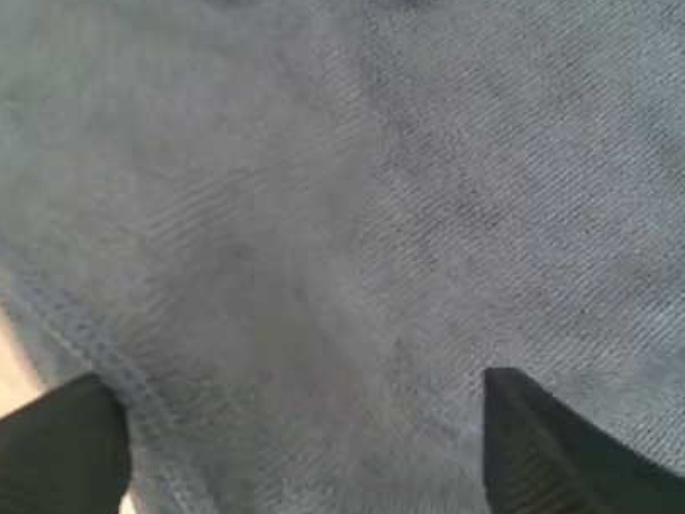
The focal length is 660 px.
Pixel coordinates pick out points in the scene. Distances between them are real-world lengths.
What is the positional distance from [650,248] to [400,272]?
6.0 cm

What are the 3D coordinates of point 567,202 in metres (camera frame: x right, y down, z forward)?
(0.051, -0.012, 0.147)

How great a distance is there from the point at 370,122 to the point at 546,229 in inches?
2.00

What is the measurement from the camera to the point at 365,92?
16.4cm

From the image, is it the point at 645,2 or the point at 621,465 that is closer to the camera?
the point at 621,465

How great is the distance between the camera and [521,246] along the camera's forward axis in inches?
5.76

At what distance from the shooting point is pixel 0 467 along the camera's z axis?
82 mm

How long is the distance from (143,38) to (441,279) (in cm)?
8.9

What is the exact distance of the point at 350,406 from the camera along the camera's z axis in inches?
6.21

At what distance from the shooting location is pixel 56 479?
10.0cm

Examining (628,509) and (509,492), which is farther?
(509,492)

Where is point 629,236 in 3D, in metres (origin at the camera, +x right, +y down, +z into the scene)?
(0.066, -0.005, 0.149)

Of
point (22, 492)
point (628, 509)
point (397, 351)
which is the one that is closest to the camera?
point (628, 509)

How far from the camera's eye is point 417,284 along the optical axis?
144 mm

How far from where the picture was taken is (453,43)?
14.8 cm

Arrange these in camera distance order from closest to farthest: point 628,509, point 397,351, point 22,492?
1. point 628,509
2. point 22,492
3. point 397,351

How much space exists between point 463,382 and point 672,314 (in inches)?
2.19

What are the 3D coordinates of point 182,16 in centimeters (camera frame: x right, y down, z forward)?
(-3.8, -5.7, 15.6)

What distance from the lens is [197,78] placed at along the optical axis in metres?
0.155

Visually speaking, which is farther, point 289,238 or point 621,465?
point 289,238

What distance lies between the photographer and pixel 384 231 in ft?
0.481

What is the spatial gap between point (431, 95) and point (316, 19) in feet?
0.122

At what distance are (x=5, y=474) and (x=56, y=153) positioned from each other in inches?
3.09
